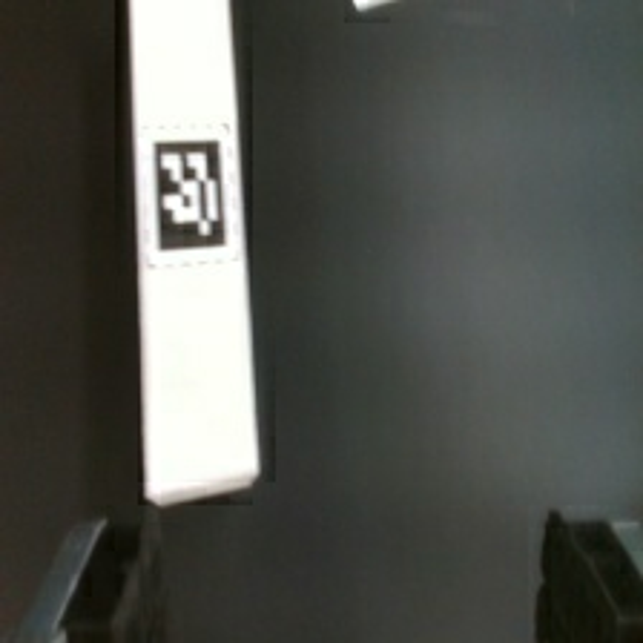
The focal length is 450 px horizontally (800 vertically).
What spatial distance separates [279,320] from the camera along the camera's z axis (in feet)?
0.561

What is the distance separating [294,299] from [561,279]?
11.9 centimetres

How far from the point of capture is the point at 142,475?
0.500ft

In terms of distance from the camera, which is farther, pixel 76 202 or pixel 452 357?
pixel 452 357

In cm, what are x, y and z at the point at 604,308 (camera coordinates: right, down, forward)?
(12.4, -0.2, 20.3)

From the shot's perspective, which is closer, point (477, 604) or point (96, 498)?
point (96, 498)

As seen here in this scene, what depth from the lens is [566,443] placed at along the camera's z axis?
18.9 centimetres

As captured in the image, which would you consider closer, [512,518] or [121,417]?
[121,417]

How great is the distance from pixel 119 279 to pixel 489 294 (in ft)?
0.478

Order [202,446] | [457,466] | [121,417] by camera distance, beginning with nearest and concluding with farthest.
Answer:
1. [202,446]
2. [121,417]
3. [457,466]

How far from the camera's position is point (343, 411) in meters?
0.171

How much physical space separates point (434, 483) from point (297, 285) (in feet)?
0.224

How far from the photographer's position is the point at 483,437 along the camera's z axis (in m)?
0.182

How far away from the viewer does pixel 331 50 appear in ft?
0.632

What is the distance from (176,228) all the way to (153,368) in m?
0.025

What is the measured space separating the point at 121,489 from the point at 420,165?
0.135 metres

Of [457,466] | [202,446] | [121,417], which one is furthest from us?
[457,466]

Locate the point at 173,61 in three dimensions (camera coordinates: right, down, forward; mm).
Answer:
(-49, -46, 145)

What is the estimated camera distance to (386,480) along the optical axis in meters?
0.171

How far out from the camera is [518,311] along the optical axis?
19.4 centimetres

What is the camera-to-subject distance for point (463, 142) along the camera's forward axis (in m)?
0.200

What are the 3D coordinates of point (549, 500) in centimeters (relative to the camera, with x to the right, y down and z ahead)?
(9.0, 4.2, 18.4)

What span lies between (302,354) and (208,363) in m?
0.046
